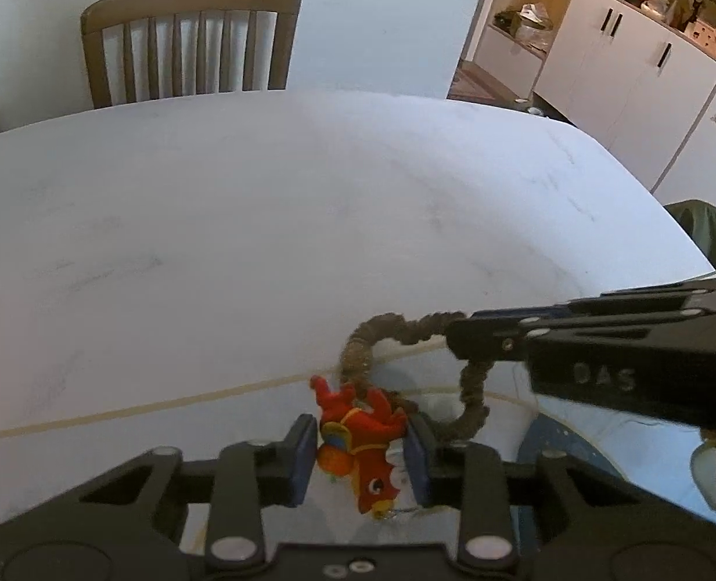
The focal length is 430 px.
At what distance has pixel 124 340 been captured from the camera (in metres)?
0.188

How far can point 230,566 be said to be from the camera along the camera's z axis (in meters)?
0.053

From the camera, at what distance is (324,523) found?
0.154m

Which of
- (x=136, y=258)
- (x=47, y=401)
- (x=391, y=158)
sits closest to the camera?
(x=47, y=401)

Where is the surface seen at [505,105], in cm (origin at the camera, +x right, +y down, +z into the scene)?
(86.5, -111.4, 231.0)

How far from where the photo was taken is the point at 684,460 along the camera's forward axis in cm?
19.8

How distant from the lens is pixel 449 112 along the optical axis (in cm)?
40.9

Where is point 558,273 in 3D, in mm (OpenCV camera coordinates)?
(140, -14, 281)

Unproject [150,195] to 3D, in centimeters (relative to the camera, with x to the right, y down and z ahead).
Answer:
(-13.5, -6.4, 25.5)

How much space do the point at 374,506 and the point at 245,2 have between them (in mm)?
871

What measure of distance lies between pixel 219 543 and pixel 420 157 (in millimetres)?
325

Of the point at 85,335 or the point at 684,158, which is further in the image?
the point at 684,158

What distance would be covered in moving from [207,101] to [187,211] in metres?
0.154

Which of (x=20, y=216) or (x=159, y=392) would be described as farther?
(x=20, y=216)

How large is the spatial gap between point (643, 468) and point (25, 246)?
15.47 inches

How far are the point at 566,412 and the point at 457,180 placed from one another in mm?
195

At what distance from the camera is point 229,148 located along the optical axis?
30.0 cm

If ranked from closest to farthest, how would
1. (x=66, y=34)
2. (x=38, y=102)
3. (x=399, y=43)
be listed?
1. (x=66, y=34)
2. (x=38, y=102)
3. (x=399, y=43)

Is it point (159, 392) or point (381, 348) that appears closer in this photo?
point (159, 392)

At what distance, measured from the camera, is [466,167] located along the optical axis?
0.344 m

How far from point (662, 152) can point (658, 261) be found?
1735 millimetres

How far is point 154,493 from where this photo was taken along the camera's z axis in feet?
0.235

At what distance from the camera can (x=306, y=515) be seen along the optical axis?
0.155 meters
